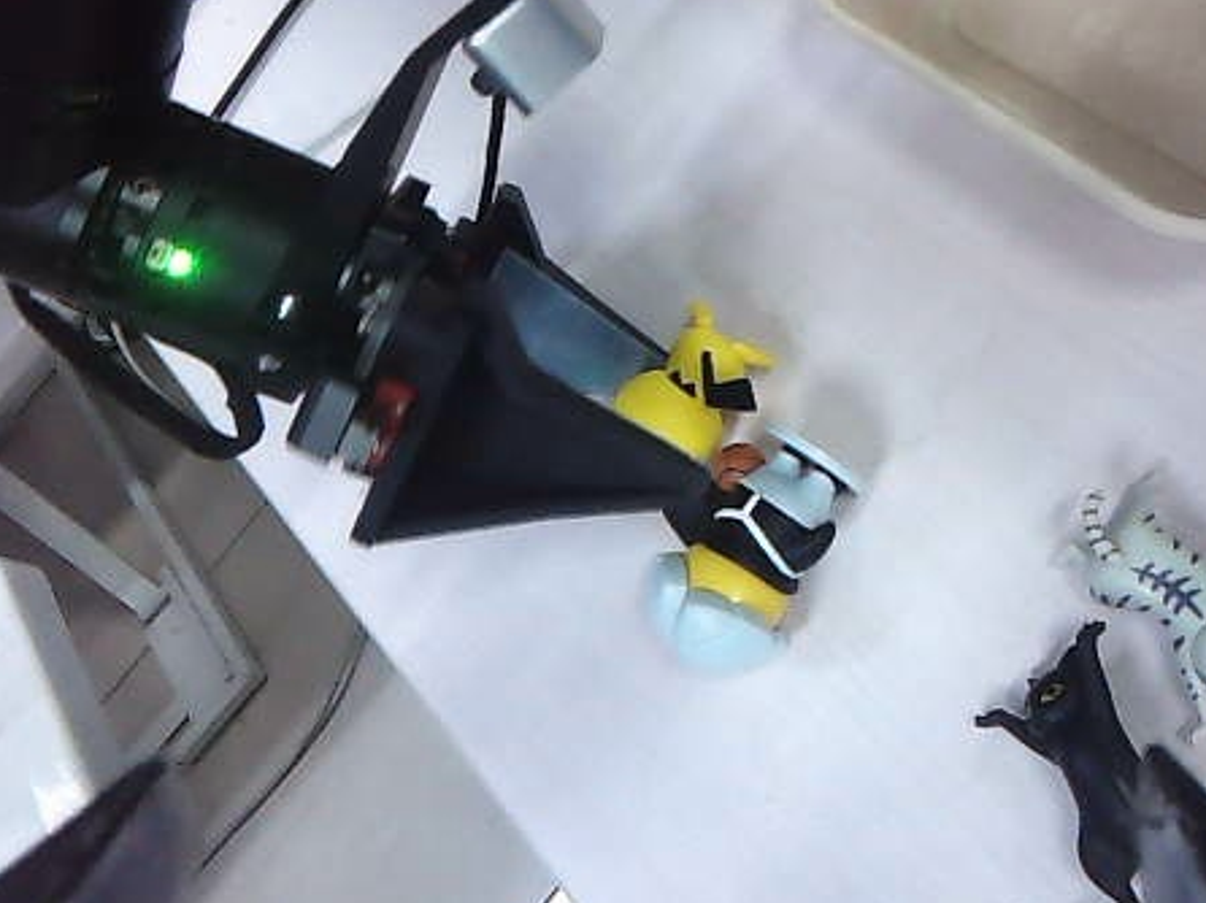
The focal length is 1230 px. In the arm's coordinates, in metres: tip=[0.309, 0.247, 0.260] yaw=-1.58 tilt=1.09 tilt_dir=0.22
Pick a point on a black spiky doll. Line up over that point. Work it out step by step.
Black spiky doll: at (1091, 750)
Going straight down, the gripper lands at: (1148, 890)
Offset right in the picture ≈ -0.006 m
Offset up in the picture ≈ 0.028 m
Picture right, in the arm's axes = (cos(yaw), sin(yaw)) = (cos(-1.58), sin(-1.58)) = (-0.009, -1.000)
Picture up, in the arm's axes = (-sin(yaw), cos(yaw)) = (1.000, -0.009)
Move = offset right × picture right + offset up × picture up = -0.006 × (-0.009, -1.000) + 0.028 × (1.000, -0.009) = (0.028, 0.006) m
New position = tip + move = (0.309, 0.247) + (0.028, 0.006) = (0.337, 0.253) m
Distance to move = √(0.028² + 0.006²) = 0.029 m
Lined up to begin with (within 0.02 m)? 0.029 ≥ 0.02, so no
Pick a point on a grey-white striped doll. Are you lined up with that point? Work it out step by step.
Grey-white striped doll: at (1177, 601)
Going straight down, the gripper lands at: (1148, 890)
Offset right in the picture ≈ 0.016 m
Offset up in the picture ≈ 0.061 m
Picture right, in the arm's axes = (cos(yaw), sin(yaw)) = (cos(-1.58), sin(-1.58)) = (-0.009, -1.000)
Picture up, in the arm's axes = (-sin(yaw), cos(yaw)) = (1.000, -0.009)
Move = offset right × picture right + offset up × picture up = 0.016 × (-0.009, -1.000) + 0.061 × (1.000, -0.009) = (0.061, -0.017) m
New position = tip + move = (0.309, 0.247) + (0.061, -0.017) = (0.370, 0.230) m
Distance to move = √(0.061² + (-0.017)²) = 0.063 m
Lined up (within 0.02 m)? 0.063 ≥ 0.02, so no
